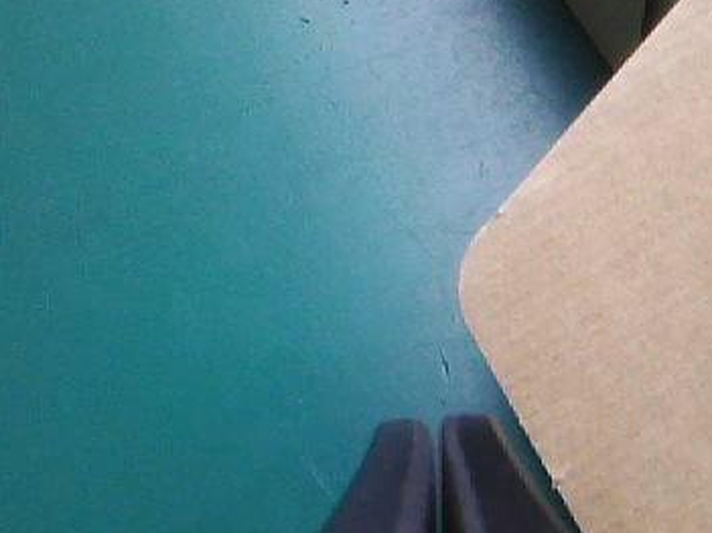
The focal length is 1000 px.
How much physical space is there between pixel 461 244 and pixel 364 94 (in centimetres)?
6.1

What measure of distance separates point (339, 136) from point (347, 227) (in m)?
0.031

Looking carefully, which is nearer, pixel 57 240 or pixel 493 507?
pixel 493 507

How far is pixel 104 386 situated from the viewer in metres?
0.328

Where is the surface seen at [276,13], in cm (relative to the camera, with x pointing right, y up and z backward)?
(-2.7, 8.7, -34.2)

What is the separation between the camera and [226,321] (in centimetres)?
32.6

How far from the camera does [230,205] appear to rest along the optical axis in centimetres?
33.3

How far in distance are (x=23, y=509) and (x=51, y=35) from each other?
0.157 meters

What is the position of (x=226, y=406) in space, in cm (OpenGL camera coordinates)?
(-4.0, -4.4, -32.1)

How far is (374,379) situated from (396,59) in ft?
0.350

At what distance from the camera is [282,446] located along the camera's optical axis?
0.316 metres

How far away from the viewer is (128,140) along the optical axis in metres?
0.341

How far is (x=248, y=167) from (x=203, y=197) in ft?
0.058

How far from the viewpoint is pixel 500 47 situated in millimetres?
329

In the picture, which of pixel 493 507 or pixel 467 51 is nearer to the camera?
pixel 493 507

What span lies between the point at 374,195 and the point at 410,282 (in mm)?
31

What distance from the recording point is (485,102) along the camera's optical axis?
327 millimetres

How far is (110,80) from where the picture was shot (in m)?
0.346

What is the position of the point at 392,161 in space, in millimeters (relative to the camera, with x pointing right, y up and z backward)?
(12, 35, -327)

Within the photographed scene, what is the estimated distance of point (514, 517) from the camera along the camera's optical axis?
0.299ft
